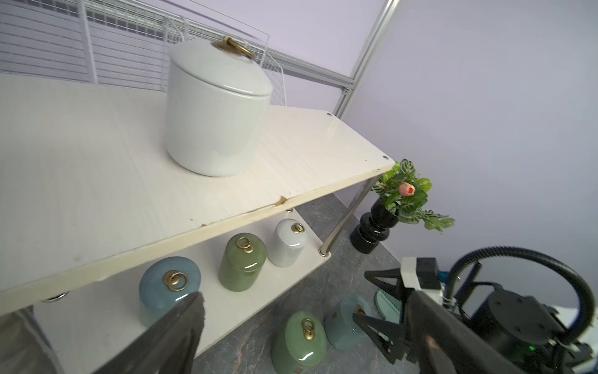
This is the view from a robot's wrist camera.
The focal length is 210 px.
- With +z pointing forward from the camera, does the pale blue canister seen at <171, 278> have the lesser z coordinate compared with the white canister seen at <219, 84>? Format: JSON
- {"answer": "no"}
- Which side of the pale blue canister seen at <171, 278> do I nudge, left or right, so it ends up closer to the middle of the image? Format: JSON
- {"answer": "left"}
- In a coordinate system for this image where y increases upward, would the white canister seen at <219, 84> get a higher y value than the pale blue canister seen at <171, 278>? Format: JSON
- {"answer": "yes"}
